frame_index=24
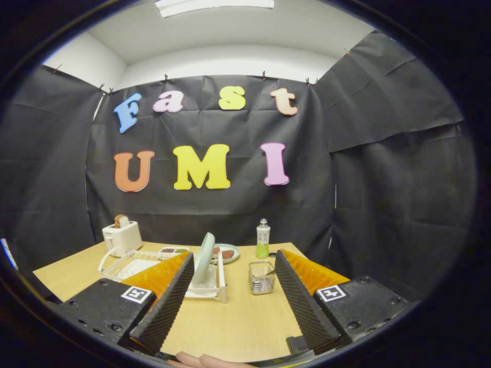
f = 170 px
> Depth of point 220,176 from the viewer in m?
0.978m
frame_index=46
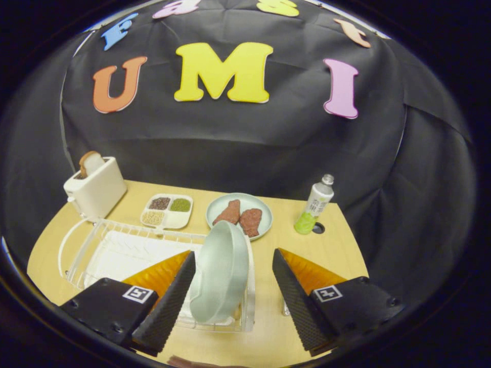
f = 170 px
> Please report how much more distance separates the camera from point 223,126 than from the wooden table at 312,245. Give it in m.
0.145m
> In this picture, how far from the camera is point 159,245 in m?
0.350m
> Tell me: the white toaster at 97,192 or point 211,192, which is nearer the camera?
The white toaster at 97,192
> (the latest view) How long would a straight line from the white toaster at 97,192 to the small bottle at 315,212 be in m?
0.636m
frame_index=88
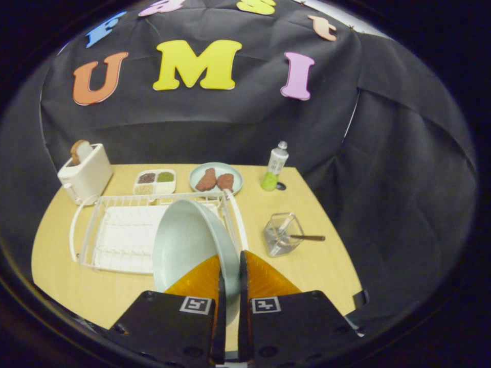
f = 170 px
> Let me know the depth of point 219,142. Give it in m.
0.750m
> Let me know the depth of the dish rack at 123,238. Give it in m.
0.336m
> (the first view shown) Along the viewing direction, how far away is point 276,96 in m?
1.068m
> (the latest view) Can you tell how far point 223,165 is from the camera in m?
0.693m
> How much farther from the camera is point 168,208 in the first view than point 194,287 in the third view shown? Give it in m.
0.838m
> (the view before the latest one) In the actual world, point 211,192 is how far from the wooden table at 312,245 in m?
0.419m
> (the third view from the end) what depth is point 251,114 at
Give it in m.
1.046m
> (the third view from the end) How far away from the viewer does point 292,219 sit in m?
0.997m
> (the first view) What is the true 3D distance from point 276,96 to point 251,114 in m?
0.292m
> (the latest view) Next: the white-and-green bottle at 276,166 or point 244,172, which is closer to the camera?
The white-and-green bottle at 276,166
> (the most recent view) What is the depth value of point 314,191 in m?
1.112m
